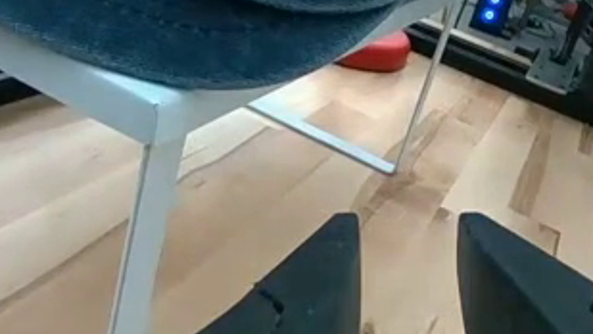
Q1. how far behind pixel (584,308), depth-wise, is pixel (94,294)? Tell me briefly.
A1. From the viewpoint, pixel (94,294) is farther than pixel (584,308) by approximately 0.218 meters.

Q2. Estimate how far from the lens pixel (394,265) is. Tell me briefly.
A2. The camera sees pixel (394,265) at a depth of 0.382 meters.

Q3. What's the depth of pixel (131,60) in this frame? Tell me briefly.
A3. Pixel (131,60) appears at a camera distance of 0.161 meters.

